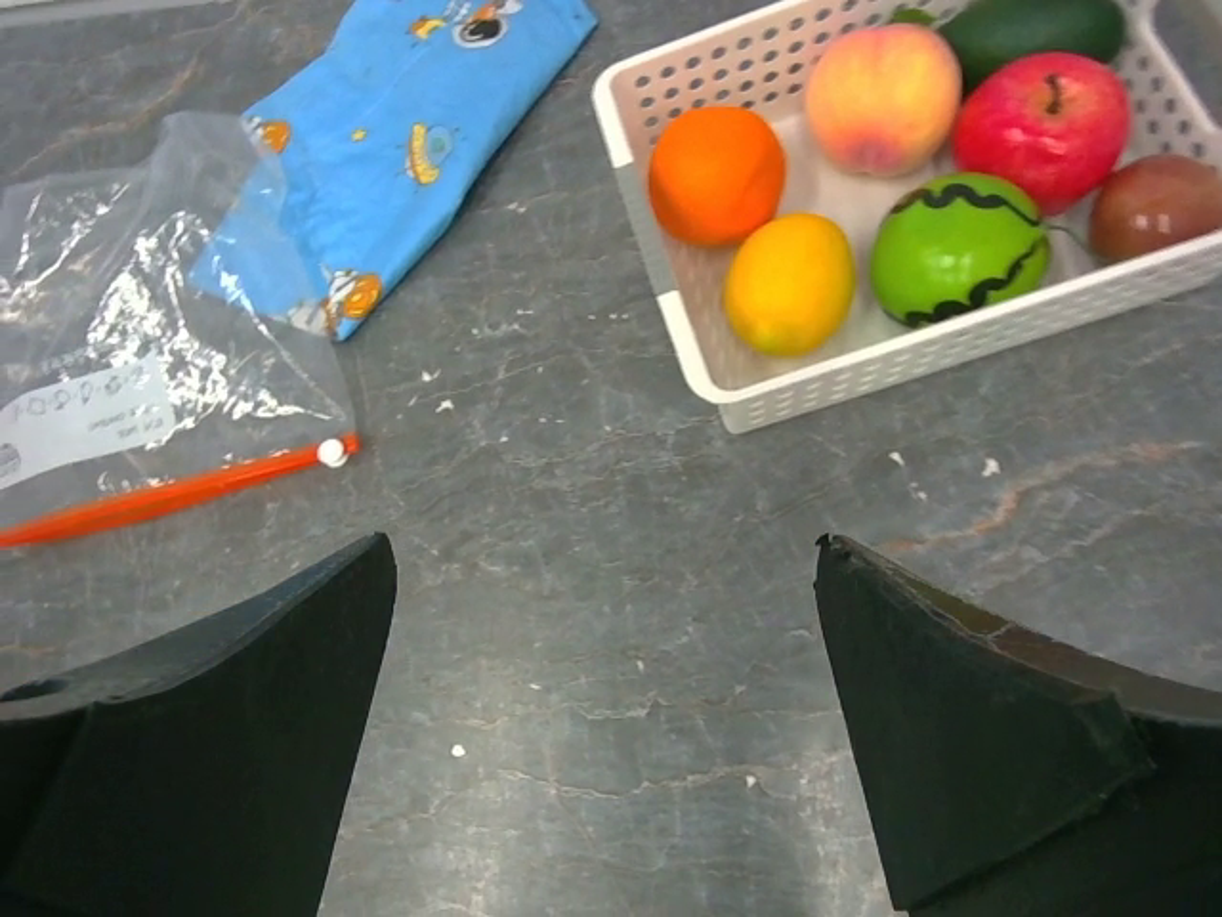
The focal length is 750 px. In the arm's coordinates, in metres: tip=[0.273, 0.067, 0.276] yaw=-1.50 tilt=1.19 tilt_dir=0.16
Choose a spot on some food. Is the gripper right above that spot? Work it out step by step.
Food: pixel (884, 85)
Going straight down, the gripper lands at: (710, 632)
Error right in the picture ≈ 0.106 m
Error up in the picture ≈ 0.270 m
Picture right, in the arm's axes = (cos(yaw), sin(yaw)) = (cos(-1.50), sin(-1.50)) = (0.071, -0.997)
Picture up, in the arm's axes = (-sin(yaw), cos(yaw)) = (0.997, 0.071)
Move = error right · picture right + error up · picture up = 0.106 · (0.071, -0.997) + 0.270 · (0.997, 0.071) = (0.277, -0.087) m
New position = tip + move = (0.273, 0.067) + (0.277, -0.087) = (0.550, -0.020) m
Distance to move = √(0.277² + (-0.087)²) = 0.290 m
Lined up (within 0.02 m)? 0.290 ≥ 0.02, so no
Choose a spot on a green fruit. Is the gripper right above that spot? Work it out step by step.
Green fruit: pixel (961, 247)
Going straight down, the gripper lands at: (710, 632)
Error right in the picture ≈ 0.128 m
Error up in the picture ≈ 0.167 m
Picture right, in the arm's axes = (cos(yaw), sin(yaw)) = (cos(-1.50), sin(-1.50)) = (0.071, -0.997)
Picture up, in the arm's axes = (-sin(yaw), cos(yaw)) = (0.997, 0.071)
Move = error right · picture right + error up · picture up = 0.128 · (0.071, -0.997) + 0.167 · (0.997, 0.071) = (0.176, -0.116) m
New position = tip + move = (0.273, 0.067) + (0.176, -0.116) = (0.449, -0.049) m
Distance to move = √(0.176² + (-0.116)²) = 0.211 m
Lined up (within 0.02 m)? 0.211 ≥ 0.02, so no
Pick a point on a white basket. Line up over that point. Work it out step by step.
White basket: pixel (749, 62)
Going straight down, the gripper lands at: (710, 632)
Error right in the picture ≈ 0.038 m
Error up in the picture ≈ 0.312 m
Picture right, in the arm's axes = (cos(yaw), sin(yaw)) = (cos(-1.50), sin(-1.50)) = (0.071, -0.997)
Picture up, in the arm's axes = (-sin(yaw), cos(yaw)) = (0.997, 0.071)
Move = error right · picture right + error up · picture up = 0.038 · (0.071, -0.997) + 0.312 · (0.997, 0.071) = (0.314, -0.016) m
New position = tip + move = (0.273, 0.067) + (0.314, -0.016) = (0.587, 0.051) m
Distance to move = √(0.314² + (-0.016)²) = 0.314 m
Lined up before moving (within 0.02 m)? 0.314 ≥ 0.02, so no
